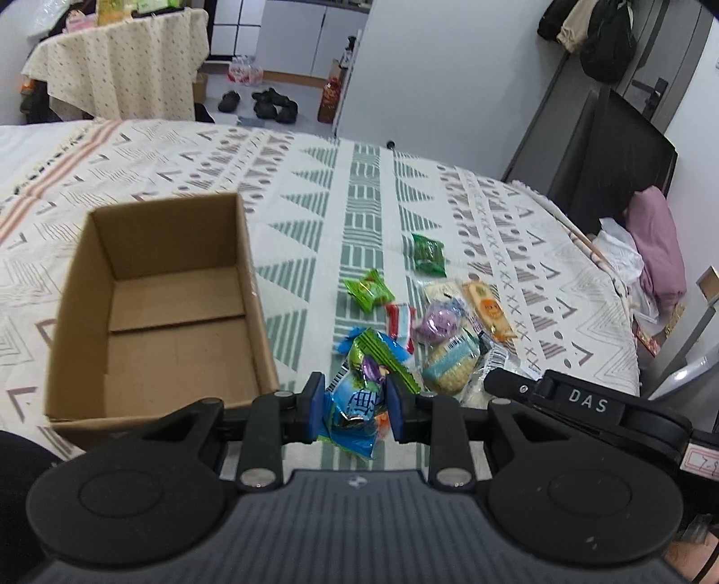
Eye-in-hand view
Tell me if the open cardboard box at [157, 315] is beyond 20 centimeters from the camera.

yes

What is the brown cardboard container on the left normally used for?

It is normally used for storing or carrying things.

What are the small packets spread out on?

They are on a flat surface covered with a white cloth that has green and grey geometric patterns.

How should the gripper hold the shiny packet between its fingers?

Gently, without crushing or tearing it.

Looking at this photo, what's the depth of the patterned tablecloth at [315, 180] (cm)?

approx. 50.4 centimeters

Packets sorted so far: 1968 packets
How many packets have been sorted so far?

So far, 1968 packets have been sorted.

